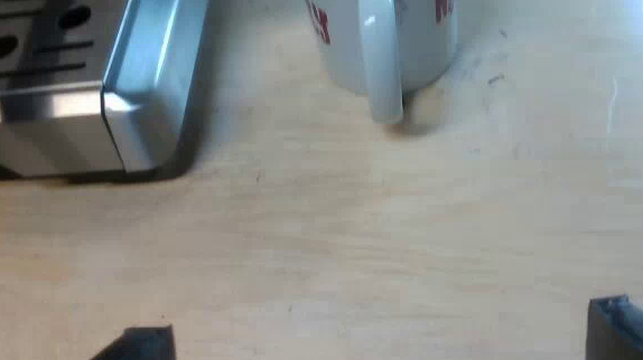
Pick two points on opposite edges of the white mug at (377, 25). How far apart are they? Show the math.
Actual size ≈ 7.7 cm
Edges: (314, 25), (456, 25)
Size in pixels = 456 - 314 = 142 px
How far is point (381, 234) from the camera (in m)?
0.330
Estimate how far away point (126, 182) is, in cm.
37.2
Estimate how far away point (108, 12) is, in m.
0.366
